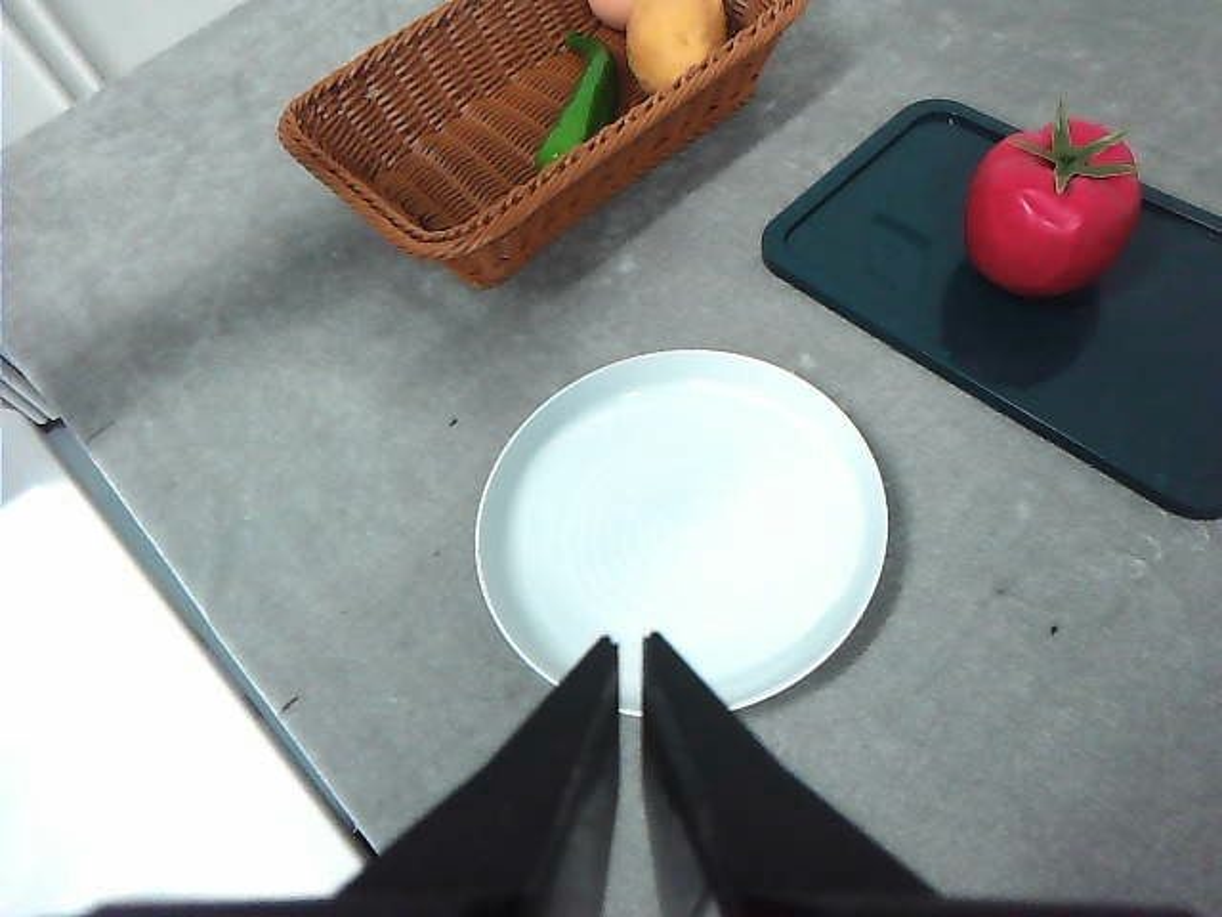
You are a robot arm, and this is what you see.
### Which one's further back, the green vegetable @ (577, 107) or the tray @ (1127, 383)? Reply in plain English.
The more distant is the green vegetable.

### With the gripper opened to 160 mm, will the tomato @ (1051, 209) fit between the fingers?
Yes.

